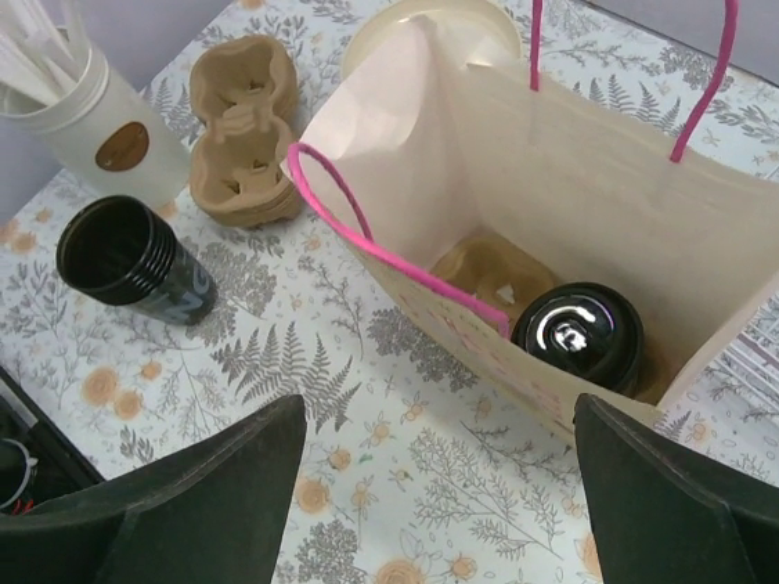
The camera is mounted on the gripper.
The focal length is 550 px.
camera to the paper bag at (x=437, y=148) distance pls
Tell me briefly.
It's about 338 millimetres away.
What left-right shift would put the TCP in line with the paper bag? Tell me briefly.
Best guess: 3 millimetres left.
